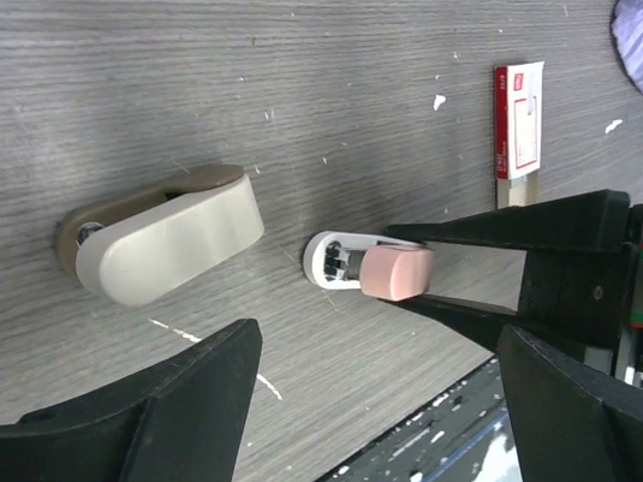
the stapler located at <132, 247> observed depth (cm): 13
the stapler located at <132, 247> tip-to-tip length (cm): 6
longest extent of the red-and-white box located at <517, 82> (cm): 7
